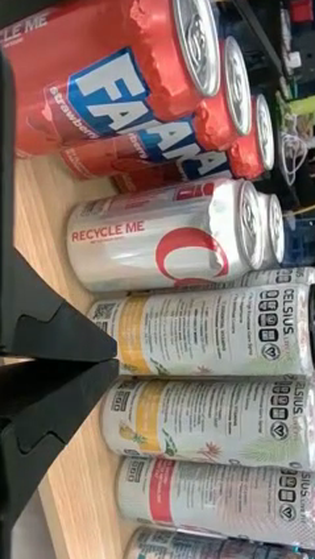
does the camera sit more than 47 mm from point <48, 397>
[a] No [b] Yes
b

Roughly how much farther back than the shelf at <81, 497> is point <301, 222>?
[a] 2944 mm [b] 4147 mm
a

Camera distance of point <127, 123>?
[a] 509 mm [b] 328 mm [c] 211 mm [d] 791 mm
c

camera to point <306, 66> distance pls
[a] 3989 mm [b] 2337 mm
b

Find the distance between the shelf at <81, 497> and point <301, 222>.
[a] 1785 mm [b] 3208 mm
b

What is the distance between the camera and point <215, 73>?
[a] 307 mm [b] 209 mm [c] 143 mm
b

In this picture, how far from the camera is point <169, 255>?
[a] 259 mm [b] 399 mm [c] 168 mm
a

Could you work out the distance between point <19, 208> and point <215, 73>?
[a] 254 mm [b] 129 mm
b

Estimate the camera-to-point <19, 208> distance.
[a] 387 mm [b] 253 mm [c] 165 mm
b

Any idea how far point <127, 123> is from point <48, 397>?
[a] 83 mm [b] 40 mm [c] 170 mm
c

